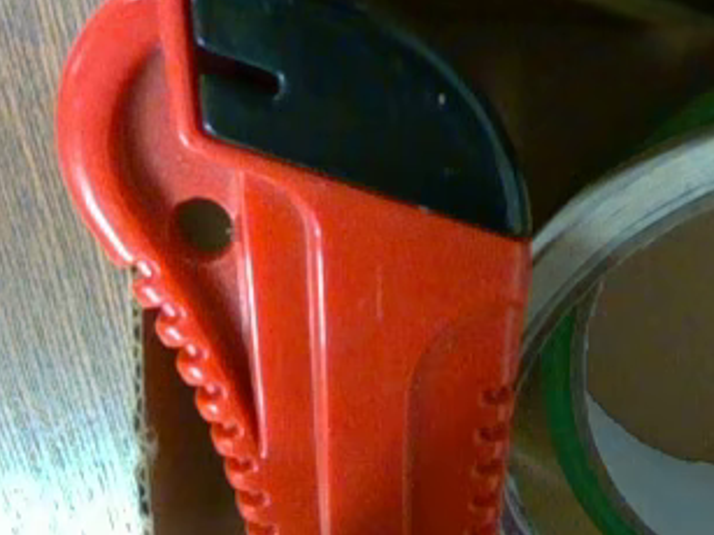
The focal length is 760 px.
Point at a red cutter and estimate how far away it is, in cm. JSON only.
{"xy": [252, 98], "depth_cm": 6.4}
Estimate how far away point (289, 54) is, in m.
0.063
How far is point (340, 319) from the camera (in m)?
0.069
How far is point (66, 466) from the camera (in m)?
0.191
